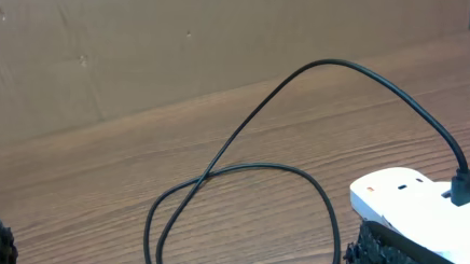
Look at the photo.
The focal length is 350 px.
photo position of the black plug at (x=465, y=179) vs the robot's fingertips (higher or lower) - higher
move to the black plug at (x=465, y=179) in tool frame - 7.0 inches to the right, 2.5 inches down, 4.5 inches forward
